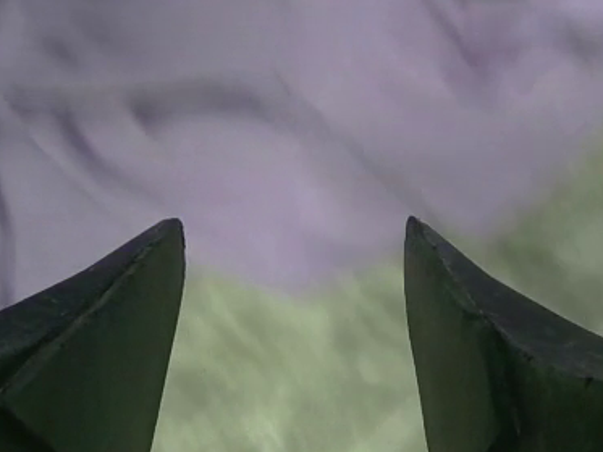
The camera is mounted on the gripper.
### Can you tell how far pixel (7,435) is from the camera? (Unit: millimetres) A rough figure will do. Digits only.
69

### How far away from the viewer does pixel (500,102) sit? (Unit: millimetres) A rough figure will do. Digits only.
219

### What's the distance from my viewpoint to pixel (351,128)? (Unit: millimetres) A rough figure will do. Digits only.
231

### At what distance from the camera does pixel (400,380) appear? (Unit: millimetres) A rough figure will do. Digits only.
247

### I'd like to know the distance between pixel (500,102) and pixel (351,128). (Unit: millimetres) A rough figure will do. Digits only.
53

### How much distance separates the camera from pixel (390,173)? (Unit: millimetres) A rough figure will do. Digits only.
231

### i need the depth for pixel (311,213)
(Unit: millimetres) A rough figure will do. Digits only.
240

